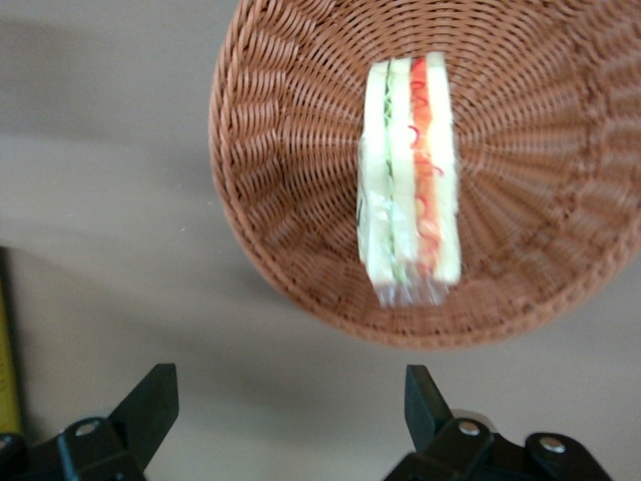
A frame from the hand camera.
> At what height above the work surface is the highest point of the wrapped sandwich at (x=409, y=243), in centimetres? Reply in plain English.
The top of the wrapped sandwich at (x=409, y=243) is 11.9 cm above the work surface.
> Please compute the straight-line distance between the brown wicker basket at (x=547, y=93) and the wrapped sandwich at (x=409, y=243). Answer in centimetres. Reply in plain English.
The actual distance between the brown wicker basket at (x=547, y=93) and the wrapped sandwich at (x=409, y=243) is close to 15.7 cm.
